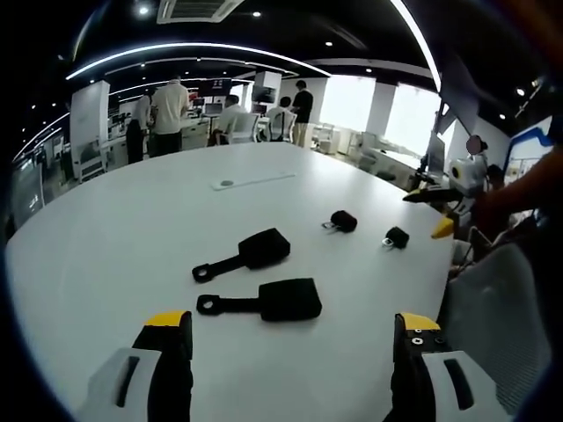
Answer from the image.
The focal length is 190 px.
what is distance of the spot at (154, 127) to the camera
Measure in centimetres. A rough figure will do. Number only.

175

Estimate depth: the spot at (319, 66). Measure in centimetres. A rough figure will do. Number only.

399

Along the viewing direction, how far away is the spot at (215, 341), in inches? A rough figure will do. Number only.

7

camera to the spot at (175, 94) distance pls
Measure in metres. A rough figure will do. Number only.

1.64

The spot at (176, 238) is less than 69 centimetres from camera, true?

yes

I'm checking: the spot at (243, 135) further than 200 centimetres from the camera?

yes

